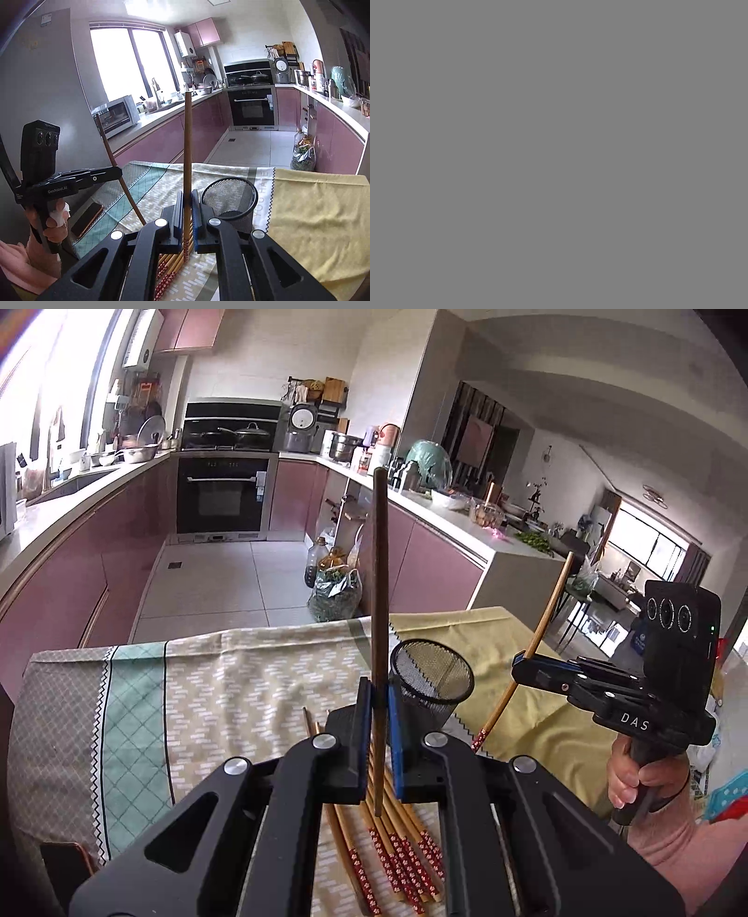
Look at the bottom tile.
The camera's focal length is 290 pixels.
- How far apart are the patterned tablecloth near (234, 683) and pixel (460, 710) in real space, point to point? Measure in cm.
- 29 centimetres.
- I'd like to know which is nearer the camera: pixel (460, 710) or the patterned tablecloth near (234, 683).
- The patterned tablecloth near (234, 683).
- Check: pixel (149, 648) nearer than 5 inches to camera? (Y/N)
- N.
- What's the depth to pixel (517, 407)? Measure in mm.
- 3076 millimetres.
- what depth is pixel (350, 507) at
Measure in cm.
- 176 centimetres.
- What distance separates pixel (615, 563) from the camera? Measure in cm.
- 448 centimetres.
